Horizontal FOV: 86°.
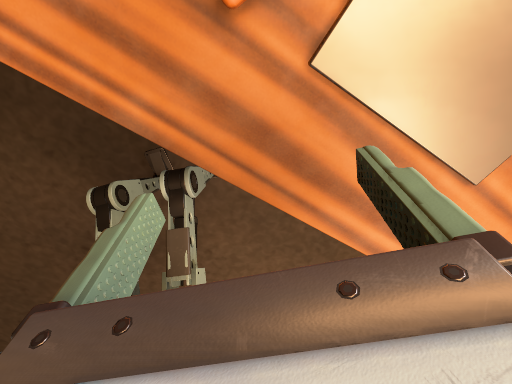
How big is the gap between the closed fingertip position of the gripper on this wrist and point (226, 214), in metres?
1.275

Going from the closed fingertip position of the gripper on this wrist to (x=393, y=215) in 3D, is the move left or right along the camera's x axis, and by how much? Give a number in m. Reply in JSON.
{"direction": "right", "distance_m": 0.054}

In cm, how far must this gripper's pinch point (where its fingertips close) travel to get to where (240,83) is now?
17.4

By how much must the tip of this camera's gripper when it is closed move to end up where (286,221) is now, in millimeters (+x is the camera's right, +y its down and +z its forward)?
(160, 157, 1286)

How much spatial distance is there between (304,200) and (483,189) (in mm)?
228

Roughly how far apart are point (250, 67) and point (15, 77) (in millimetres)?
1271

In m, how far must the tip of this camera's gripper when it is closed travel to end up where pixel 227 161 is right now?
0.185

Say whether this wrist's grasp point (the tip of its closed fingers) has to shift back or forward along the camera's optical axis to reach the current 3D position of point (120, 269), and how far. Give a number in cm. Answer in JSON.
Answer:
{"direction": "back", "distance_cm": 3.9}

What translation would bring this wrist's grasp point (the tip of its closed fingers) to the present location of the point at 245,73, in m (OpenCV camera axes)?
(-0.010, -0.118, 0.130)

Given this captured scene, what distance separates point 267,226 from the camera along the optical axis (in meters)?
1.454

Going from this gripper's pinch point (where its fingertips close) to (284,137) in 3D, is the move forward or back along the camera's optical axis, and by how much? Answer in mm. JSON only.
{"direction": "forward", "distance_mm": 164}

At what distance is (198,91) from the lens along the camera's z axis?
29.1 centimetres

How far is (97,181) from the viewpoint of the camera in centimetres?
131.3

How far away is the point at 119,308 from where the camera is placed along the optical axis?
67 millimetres

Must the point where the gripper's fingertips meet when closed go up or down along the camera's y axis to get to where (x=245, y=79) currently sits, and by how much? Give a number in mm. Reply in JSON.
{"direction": "up", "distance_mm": 113}

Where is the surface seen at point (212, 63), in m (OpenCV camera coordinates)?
(-0.044, -0.129, 0.277)

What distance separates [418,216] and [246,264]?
1560 mm

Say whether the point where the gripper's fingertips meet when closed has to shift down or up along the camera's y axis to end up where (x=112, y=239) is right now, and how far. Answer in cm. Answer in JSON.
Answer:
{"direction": "down", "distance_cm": 2.3}

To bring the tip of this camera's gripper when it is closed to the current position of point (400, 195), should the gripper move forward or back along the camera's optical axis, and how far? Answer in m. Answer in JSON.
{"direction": "back", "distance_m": 0.052}

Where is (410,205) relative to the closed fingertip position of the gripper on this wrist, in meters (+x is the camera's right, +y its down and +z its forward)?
(0.054, 0.008, -0.058)
